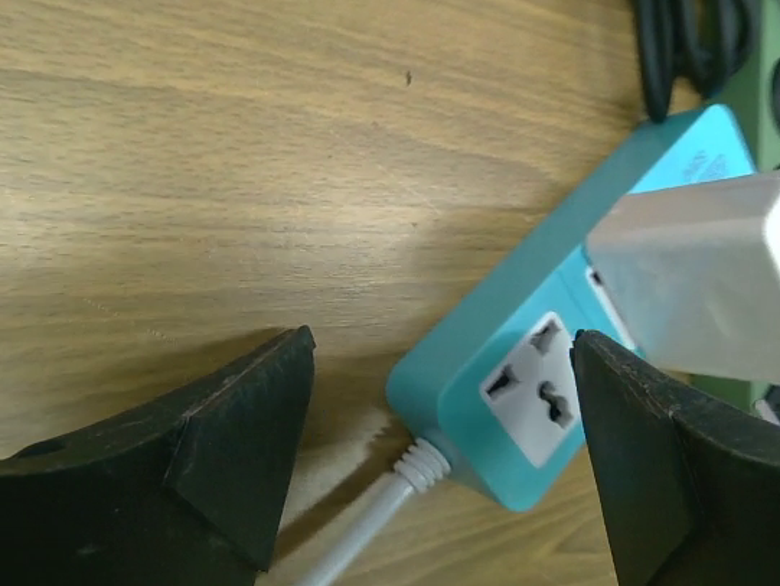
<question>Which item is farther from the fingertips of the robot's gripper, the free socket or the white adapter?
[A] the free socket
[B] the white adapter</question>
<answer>[B] the white adapter</answer>
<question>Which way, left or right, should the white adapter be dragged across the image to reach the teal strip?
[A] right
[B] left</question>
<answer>[B] left</answer>
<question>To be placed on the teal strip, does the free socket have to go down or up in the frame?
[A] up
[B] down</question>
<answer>[A] up</answer>
